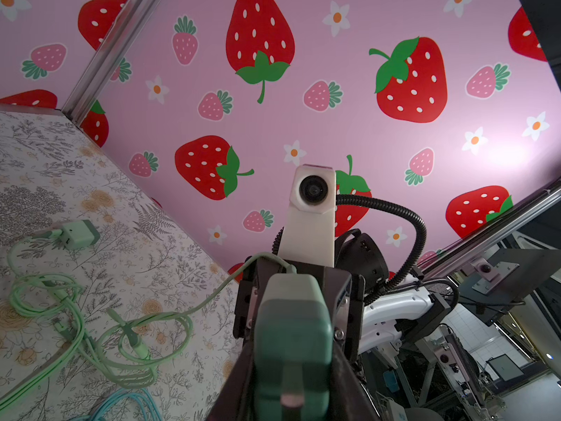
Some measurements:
**Taking depth into account, what's the distance between the spot at (495,33) and the spot at (37,14) (cm)? A rough figure will do. Digits only.**
94

**Tell me the distance from the viewpoint to the spot at (445,214). (Unit: cm) A rough figure will do. Digits only.**
66

**is the spot at (37,14) closer than 20 cm to the camera
(Y/N)**
N

**Distance of the spot at (495,33) from camera < 20 cm? (Y/N)**
N

**In this picture, how far from the camera is the spot at (466,218) (cm)? A rough figure will do. Digits only.**
66

